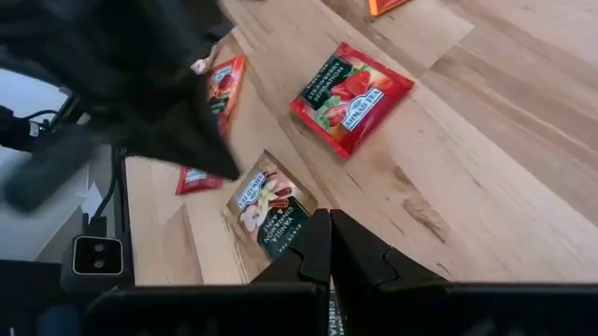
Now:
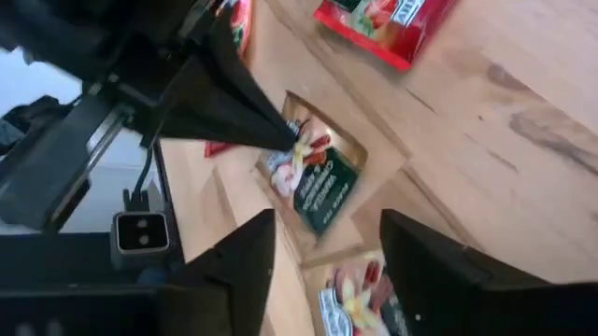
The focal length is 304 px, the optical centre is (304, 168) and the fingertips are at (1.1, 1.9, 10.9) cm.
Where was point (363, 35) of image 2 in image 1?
[321, 128]
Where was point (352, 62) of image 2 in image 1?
[312, 144]
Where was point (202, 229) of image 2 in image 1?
[161, 259]
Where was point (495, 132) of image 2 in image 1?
[394, 208]
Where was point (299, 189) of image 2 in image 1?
[263, 225]
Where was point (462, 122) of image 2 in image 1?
[377, 200]
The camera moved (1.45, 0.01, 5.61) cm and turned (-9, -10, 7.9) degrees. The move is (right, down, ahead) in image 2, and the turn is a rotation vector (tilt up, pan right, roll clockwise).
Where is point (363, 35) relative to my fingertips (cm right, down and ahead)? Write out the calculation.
Same point in image 1: (321, 128)
Lens distortion: small
Corrected for the turn = (321, 128) rotated by (9, 10, -7.9) degrees = (367, 70)
Shift in y = 70 - 35 = 35 px
Pixels from centre = 70 - 168 = -98 px
Depth = (focal length * move down - pixels from centre * move ahead) / shift = (304 * 0.01 - (-98) * 5.61) / 35 = (3.04 - (-549.78)) / 35 = 552.82 / 35 = 15.8 cm
Right of the camera = (x - centre x) * depth / focal length = (363 - 304) * 15.8 / 304 = 3.1 cm
Down from the camera = (y - centre y) * depth / focal length = (35 - 168) * 15.8 / 304 = -6.9 cm
From the fingertips = (right, down, depth) - fingertips = (3.1, -6.9, 15.8) - (1.1, 1.9, 10.9) = (2.0, -8.8, 4.9) cm
Is that point where the fingertips would close? no
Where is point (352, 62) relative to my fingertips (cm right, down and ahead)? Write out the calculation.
Same point in image 1: (312, 144)
Lens distortion: small
Corrected for the turn = (312, 144) rotated by (9, 10, -7.9) degrees = (360, 89)
Shift in y = 89 - 62 = 27 px
Pixels from centre = 89 - 168 = -79 px
Depth = (focal length * move down - pixels from centre * move ahead) / shift = (304 * 0.01 - (-79) * 5.61) / 27 = (3.04 - (-443.19)) / 27 = 446.23 / 27 = 16.5 cm
Right of the camera = (x - centre x) * depth / focal length = (352 - 304) * 16.5 / 304 = 2.6 cm
Down from the camera = (y - centre y) * depth / focal length = (62 - 168) * 16.5 / 304 = -5.8 cm
From the fingertips = (right, down, depth) - fingertips = (2.6, -5.8, 16.5) - (1.1, 1.9, 10.9) = (1.5, -7.7, 5.6) cm
Is that point where the fingertips would close? no
